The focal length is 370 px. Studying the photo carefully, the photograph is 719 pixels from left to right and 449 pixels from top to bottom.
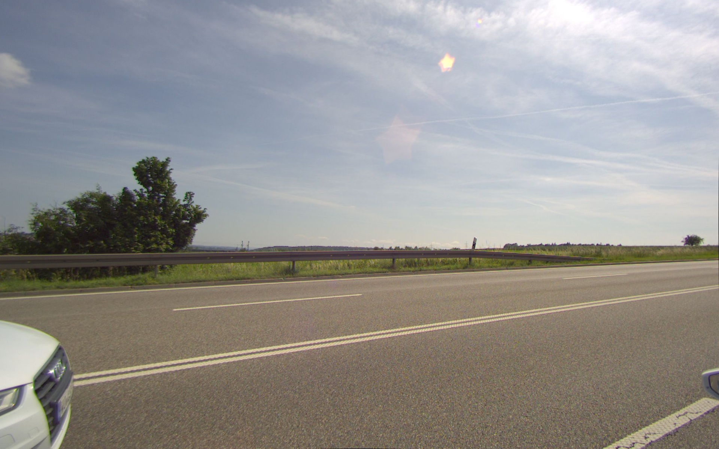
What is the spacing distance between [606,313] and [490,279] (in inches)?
184

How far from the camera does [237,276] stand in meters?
10.9

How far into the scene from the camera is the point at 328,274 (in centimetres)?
1216

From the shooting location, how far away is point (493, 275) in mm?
12728

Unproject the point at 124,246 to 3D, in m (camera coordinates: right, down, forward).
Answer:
(-7.43, 0.58, 11.54)

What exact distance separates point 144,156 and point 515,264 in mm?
15432

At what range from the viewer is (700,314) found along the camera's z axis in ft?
22.3

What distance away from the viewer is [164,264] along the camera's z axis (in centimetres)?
1222

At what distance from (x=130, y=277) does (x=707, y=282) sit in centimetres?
1666

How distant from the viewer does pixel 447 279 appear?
1148 cm

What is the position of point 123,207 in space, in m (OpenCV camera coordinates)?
(-7.85, -0.62, 12.12)

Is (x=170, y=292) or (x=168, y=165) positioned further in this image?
(x=168, y=165)

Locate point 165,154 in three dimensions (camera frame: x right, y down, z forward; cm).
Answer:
(-688, -244, 1290)

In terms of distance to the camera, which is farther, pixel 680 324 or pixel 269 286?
pixel 269 286

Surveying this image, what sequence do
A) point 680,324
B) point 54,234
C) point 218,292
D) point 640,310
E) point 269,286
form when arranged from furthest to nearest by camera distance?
point 54,234, point 269,286, point 218,292, point 640,310, point 680,324

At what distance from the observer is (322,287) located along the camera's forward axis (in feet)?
31.4

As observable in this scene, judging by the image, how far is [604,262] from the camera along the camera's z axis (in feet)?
63.1

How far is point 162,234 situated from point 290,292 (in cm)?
594

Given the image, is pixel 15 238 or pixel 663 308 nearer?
pixel 663 308

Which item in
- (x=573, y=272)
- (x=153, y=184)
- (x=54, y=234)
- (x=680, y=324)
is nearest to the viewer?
(x=680, y=324)

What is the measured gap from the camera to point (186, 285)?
975 centimetres

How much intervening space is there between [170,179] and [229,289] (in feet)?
18.0

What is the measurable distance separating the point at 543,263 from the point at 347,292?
12651 millimetres
